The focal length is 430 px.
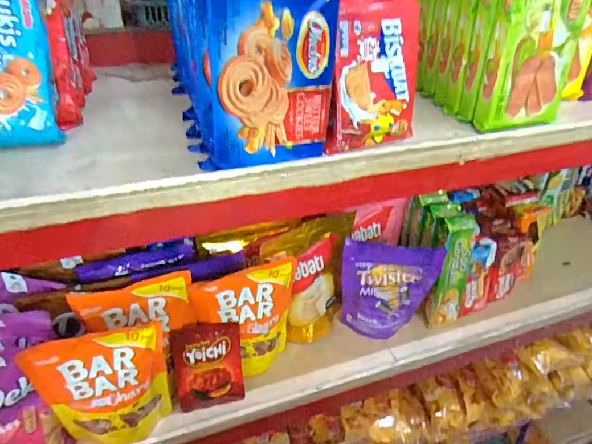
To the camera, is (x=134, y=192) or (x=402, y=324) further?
(x=402, y=324)

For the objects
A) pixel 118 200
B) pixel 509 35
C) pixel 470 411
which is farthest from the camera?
pixel 470 411

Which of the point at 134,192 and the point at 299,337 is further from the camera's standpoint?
the point at 299,337

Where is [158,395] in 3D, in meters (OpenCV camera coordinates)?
(-0.193, 0.243, 0.607)

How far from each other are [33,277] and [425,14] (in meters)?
0.66

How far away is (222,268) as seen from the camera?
2.270ft

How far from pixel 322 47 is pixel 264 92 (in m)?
0.06

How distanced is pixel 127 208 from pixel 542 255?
3.812 feet

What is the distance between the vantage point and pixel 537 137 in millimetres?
531

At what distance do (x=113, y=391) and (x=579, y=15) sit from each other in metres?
0.71

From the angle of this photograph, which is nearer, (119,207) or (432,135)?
(119,207)

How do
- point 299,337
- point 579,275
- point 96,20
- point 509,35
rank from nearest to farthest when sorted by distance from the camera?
point 509,35 < point 96,20 < point 299,337 < point 579,275

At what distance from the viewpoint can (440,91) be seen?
1.949 feet

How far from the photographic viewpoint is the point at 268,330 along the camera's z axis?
662mm

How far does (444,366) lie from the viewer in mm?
935

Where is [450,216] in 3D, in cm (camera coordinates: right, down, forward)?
(25.7, -0.9, 71.7)

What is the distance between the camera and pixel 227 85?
37.0 centimetres

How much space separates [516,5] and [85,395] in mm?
666

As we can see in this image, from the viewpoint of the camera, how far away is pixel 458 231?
70.5cm

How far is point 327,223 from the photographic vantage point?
0.70 metres

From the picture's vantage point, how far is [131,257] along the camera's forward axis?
640mm

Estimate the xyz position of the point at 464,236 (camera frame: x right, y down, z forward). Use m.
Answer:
(0.278, 0.023, 0.711)

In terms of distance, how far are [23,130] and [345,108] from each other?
0.32 meters
